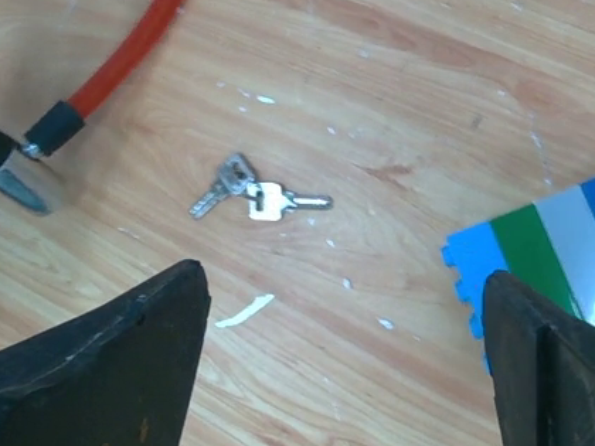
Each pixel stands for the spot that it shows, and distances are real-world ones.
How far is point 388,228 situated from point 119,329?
196 mm

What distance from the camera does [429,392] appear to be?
0.912 ft

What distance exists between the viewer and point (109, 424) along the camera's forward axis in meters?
0.101

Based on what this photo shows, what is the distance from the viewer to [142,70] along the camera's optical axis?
333mm

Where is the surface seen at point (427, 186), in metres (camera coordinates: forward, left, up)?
(0.280, -0.061, 0.017)

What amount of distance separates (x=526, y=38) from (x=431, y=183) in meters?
0.079

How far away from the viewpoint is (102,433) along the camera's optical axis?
0.325 feet

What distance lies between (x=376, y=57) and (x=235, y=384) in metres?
0.176

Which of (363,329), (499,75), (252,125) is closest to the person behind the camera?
(499,75)

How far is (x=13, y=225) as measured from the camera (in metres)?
0.359

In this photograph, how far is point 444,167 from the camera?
10.92 inches

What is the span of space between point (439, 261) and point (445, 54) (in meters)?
0.097

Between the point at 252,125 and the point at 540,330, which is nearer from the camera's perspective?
the point at 540,330

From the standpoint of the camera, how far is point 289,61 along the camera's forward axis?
305mm

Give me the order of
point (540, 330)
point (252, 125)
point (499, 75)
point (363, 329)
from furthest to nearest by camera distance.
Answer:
point (252, 125) > point (363, 329) > point (499, 75) > point (540, 330)

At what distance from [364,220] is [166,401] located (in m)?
0.177

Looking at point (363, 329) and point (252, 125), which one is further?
point (252, 125)

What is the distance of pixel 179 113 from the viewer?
325mm

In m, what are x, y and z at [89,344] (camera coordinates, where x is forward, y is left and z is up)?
(0.097, 0.031, -0.018)

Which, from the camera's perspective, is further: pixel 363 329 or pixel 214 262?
pixel 214 262

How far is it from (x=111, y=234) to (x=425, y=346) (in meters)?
0.176

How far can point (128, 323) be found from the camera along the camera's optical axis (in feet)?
0.354

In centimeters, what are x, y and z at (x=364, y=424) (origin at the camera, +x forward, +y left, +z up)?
(28.8, -3.2, -9.5)
